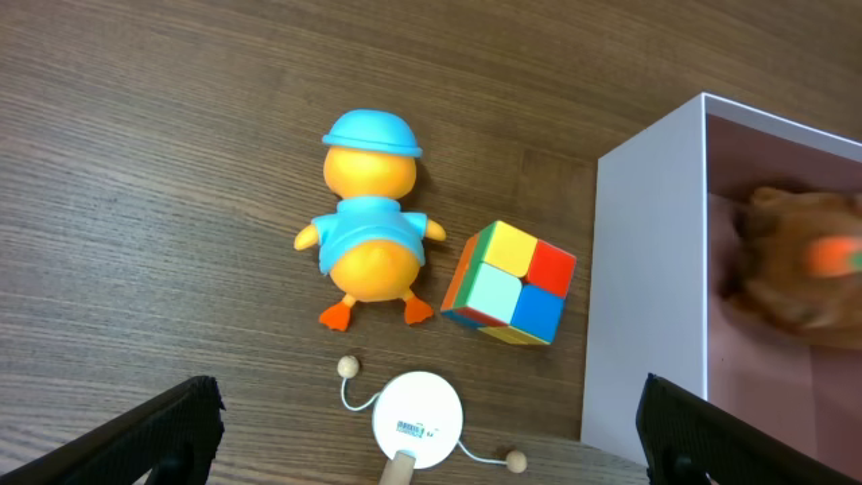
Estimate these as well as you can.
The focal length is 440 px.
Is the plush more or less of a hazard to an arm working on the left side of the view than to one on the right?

Less

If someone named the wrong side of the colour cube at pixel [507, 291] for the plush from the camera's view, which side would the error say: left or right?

Left

